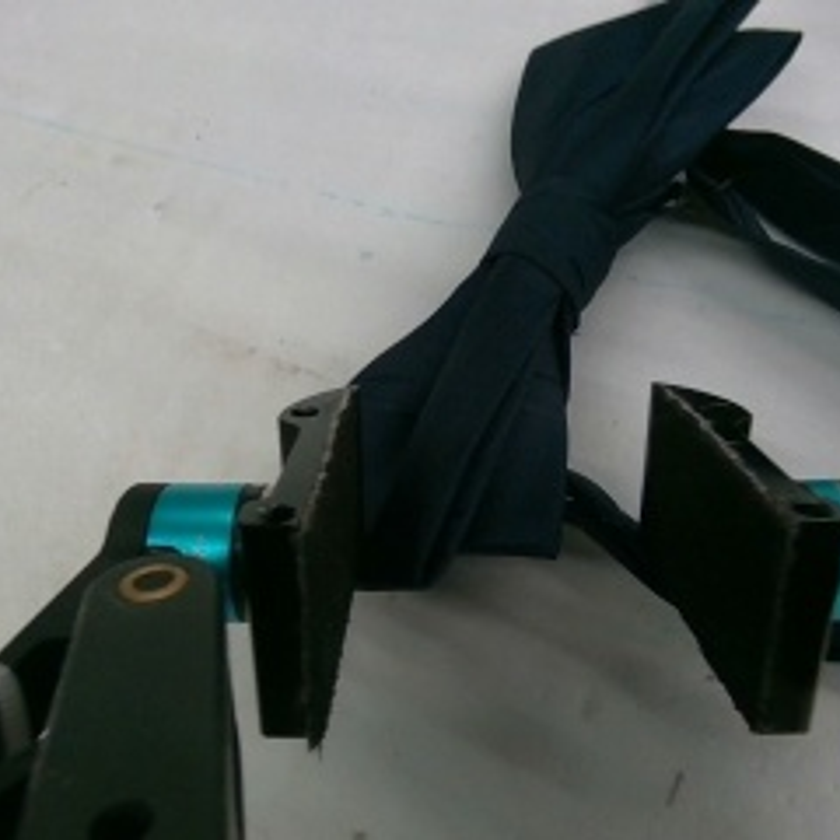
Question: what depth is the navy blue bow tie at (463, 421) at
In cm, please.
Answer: It's roughly 10.8 cm from the lens.

